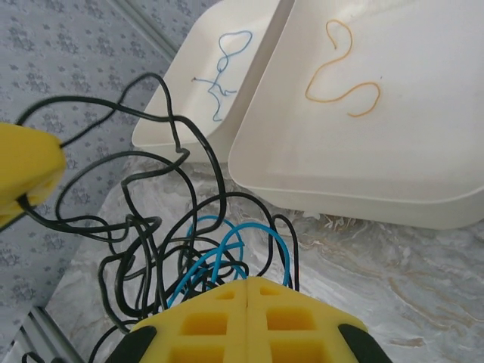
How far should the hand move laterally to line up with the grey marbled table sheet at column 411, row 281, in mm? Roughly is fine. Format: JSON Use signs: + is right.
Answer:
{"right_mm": 139}
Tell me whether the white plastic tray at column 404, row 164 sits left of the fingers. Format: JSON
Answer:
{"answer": false}
